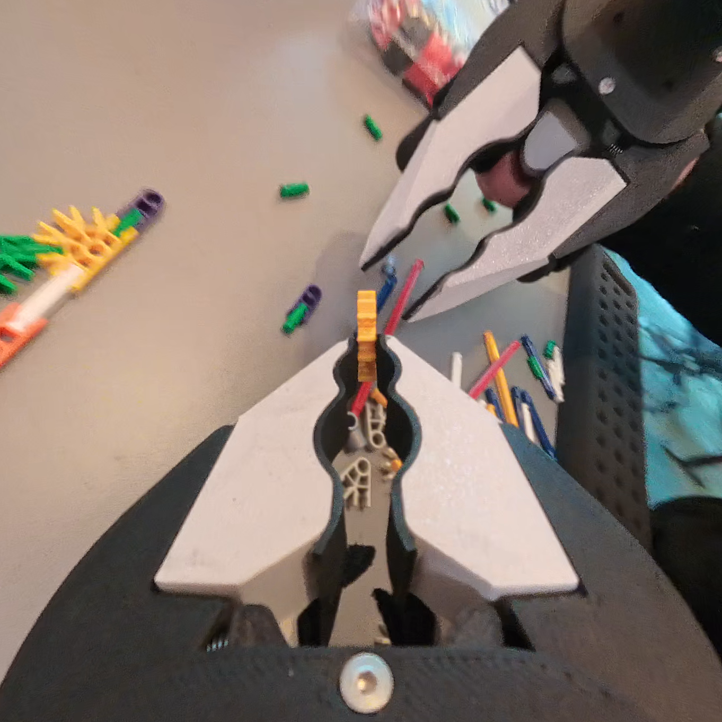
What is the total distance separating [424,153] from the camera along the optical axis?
0.180m

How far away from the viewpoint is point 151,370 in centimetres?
17.3

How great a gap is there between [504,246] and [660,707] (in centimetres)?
16.2

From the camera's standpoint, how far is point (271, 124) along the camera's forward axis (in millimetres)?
264

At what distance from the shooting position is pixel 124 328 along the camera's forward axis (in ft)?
0.568

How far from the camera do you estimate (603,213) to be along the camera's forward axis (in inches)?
6.94

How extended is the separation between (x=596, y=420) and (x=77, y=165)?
13.77 inches

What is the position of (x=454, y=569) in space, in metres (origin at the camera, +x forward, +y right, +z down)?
(0.063, 0.014, 0.032)

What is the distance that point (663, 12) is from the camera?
0.164 m

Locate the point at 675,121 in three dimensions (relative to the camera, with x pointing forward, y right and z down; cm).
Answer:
(16.7, 12.0, -9.1)

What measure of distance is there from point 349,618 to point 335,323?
145 millimetres

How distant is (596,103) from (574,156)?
2.3cm

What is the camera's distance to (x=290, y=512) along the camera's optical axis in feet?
0.240

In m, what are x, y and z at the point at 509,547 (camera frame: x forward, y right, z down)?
(0.066, 0.024, 0.030)

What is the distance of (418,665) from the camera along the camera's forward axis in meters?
0.048

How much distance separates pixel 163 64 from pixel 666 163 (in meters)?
0.245

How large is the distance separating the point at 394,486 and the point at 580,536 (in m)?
0.032

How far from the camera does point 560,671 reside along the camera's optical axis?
4.8 cm
